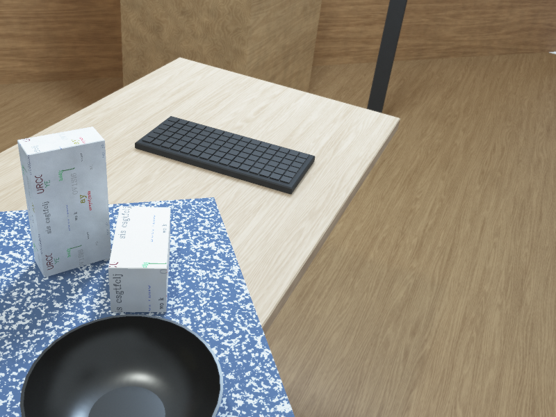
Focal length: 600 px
Say how far the keyboard near <228, 153> is from the spot at <191, 361>. Measure in inches.
Approximately 19.5 inches.

Is the distance from the camera to the keyboard near <228, 153> greater than the distance to the box near <140, 260>?
yes

How far away from the viewer does the spot at <191, 361> sit? Measure in inches.
Around 25.8 inches.

Pick the nearer of the spot at <424, 176> and the spot at <112, 300>.
Pretty sure it's the spot at <112, 300>.

Can you estimate how far the box near <140, 260> is from the spot at <37, 397>? Measure in inches.
Somewhere around 7.6 inches.

The spot at <252, 161> — depth? Measure in inches.
Maybe 41.7 inches.

Find the distance between the spot at <305, 108> and the camera. Measure in inches.
Maybe 51.6 inches.

hey which is further back, the spot at <37, 397> or the spot at <25, 181>
That's the spot at <25, 181>.

